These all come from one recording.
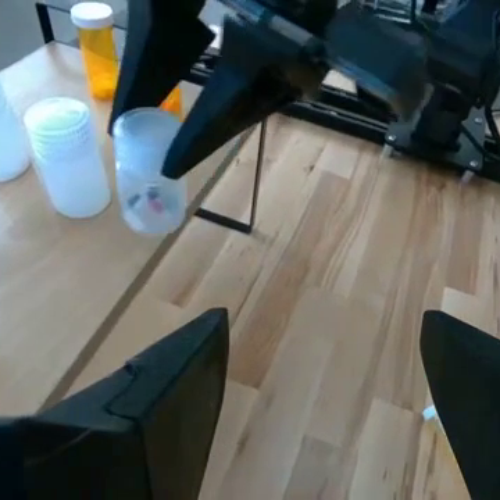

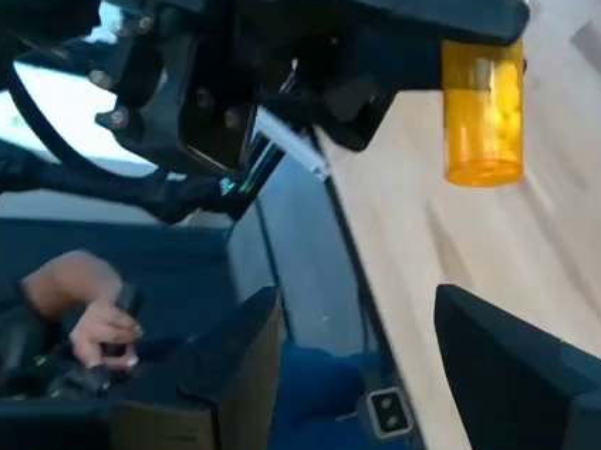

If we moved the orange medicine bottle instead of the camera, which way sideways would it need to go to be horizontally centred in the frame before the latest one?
right
